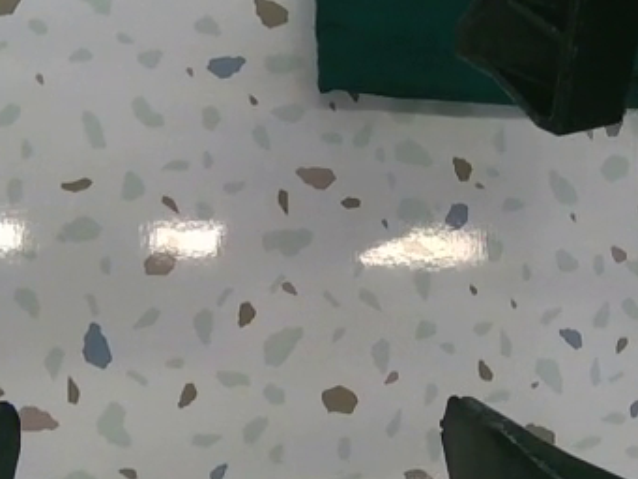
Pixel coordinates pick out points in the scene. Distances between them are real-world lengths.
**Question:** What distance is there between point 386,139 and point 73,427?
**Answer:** 214 millimetres

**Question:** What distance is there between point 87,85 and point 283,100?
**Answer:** 98 millimetres

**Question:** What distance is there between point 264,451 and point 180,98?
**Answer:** 179 millimetres

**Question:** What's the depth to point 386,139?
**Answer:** 392 millimetres

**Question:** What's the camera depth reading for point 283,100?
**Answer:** 379 millimetres

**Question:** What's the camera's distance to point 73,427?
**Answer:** 328 millimetres

